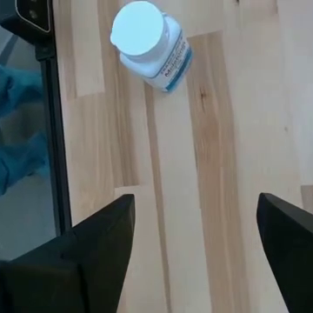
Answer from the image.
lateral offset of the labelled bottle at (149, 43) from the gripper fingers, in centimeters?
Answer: left 2.7 cm
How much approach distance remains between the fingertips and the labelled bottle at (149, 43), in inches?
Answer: 4.6 in
